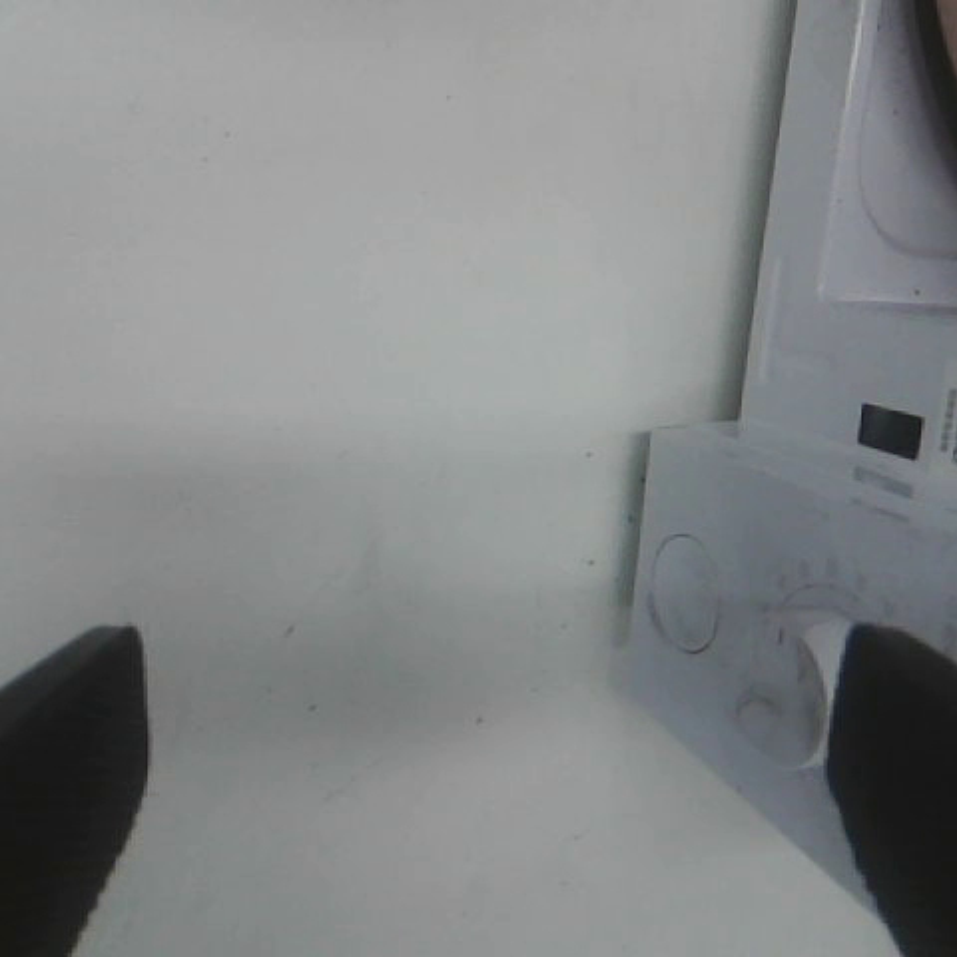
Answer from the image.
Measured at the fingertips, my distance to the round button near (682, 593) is 208 mm.
